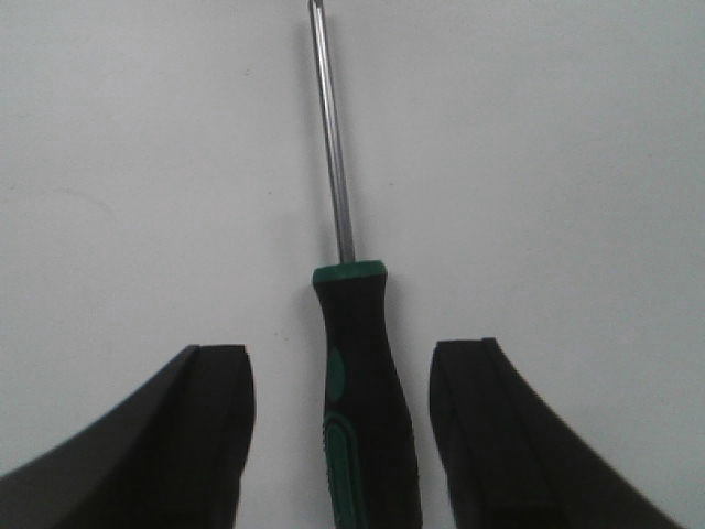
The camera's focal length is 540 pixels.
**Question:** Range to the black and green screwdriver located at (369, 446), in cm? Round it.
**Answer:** 17

